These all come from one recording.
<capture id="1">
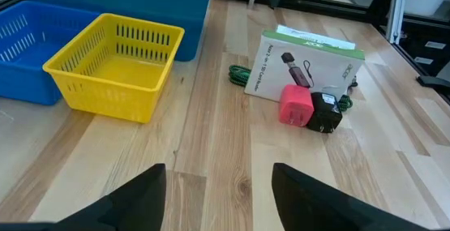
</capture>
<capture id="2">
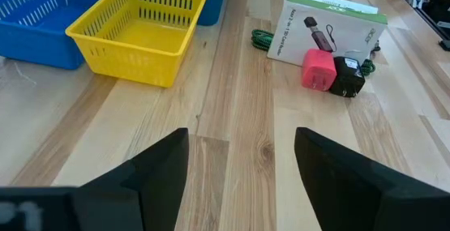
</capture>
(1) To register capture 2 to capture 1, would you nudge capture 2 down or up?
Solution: down
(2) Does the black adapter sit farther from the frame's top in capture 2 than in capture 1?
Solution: no
